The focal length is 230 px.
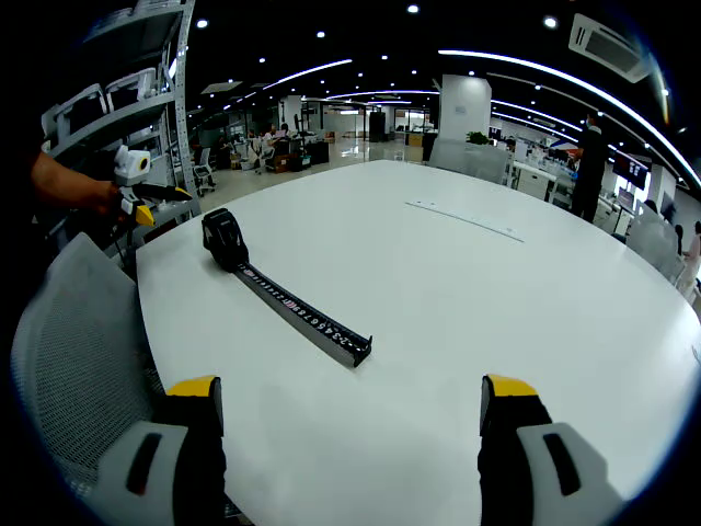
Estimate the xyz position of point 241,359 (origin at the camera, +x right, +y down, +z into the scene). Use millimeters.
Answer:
(-110, 86, 194)

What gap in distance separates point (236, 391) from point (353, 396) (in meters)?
0.10

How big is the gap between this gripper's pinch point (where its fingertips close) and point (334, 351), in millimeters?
85

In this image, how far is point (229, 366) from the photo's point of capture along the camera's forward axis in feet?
0.61

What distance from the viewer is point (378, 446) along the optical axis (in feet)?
0.44

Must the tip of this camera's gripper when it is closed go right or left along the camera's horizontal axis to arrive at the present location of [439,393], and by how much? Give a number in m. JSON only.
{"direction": "right", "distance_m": 0.067}

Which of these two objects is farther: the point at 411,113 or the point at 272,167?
the point at 411,113

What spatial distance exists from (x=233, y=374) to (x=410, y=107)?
272.96 inches

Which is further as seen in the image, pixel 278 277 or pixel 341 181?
pixel 341 181

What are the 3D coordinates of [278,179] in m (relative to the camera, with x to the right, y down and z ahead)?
(-1.412, -1.713, 3.886)

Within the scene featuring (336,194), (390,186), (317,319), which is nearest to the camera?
(317,319)

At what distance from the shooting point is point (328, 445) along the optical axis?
13.4 cm

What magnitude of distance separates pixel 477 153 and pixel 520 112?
6322mm

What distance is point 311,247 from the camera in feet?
1.19

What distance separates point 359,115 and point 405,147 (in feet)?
5.16

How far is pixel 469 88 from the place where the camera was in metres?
3.76

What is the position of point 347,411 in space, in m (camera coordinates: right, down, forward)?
(-0.006, 0.110, 0.159)

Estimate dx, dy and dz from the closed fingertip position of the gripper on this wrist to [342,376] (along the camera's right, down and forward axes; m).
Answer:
(-0.015, 0.029, 0.060)

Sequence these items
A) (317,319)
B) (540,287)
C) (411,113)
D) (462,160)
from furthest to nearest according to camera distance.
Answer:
(411,113) → (462,160) → (540,287) → (317,319)

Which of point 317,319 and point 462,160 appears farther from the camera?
point 462,160

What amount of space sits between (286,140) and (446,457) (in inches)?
205.22

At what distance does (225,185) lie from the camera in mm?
3976

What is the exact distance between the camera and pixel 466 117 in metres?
4.22

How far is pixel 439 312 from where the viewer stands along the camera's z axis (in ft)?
0.80

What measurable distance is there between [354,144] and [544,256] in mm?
6007

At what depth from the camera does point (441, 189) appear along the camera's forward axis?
64.7 centimetres

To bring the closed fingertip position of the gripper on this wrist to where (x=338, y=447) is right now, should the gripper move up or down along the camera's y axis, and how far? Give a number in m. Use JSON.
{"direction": "down", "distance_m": 0.067}
